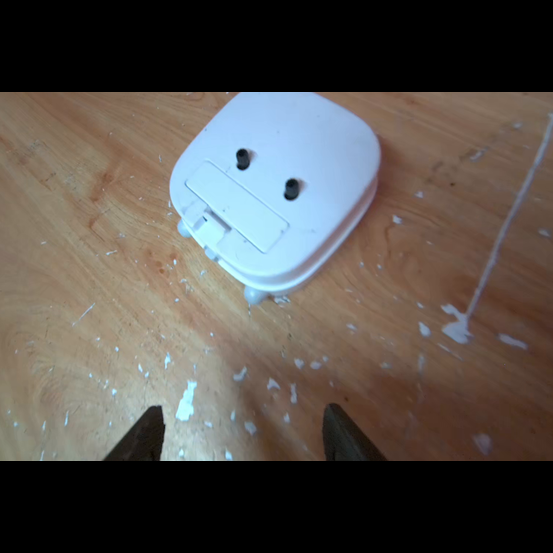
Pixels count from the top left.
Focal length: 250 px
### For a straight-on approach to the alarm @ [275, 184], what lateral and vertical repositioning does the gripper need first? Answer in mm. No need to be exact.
Right: 14 mm, up: 72 mm.

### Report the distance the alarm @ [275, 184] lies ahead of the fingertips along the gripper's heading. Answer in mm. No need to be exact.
62 mm.

